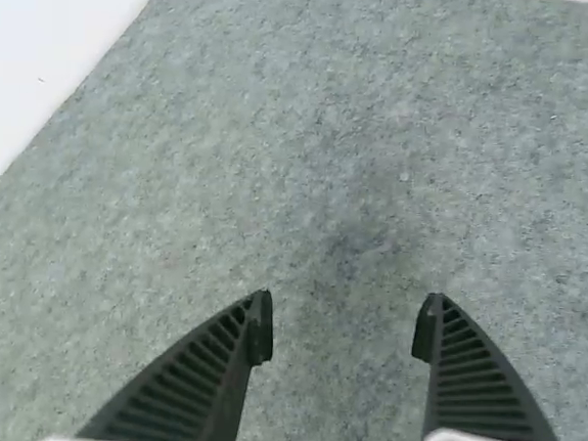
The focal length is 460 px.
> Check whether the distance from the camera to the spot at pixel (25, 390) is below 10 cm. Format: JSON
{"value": false}
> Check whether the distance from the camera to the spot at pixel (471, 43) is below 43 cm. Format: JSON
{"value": true}
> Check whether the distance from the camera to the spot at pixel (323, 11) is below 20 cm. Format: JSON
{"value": false}
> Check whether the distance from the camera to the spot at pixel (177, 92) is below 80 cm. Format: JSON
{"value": true}
